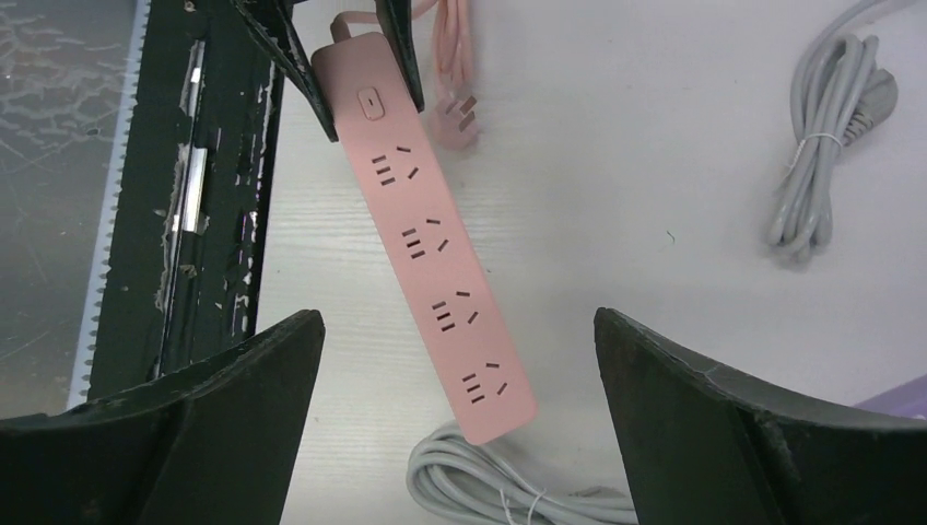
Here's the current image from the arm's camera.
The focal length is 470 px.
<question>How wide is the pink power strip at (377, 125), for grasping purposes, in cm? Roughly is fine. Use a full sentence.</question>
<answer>The span of the pink power strip at (377, 125) from edge to edge is 4 centimeters.</answer>
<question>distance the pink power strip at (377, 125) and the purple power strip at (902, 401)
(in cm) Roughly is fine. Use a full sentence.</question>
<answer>A string stretched from the pink power strip at (377, 125) to the purple power strip at (902, 401) would measure 37 centimeters.</answer>
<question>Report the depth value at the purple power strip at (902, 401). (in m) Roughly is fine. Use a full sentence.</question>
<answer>The camera is separated from the purple power strip at (902, 401) by 0.30 meters.</answer>
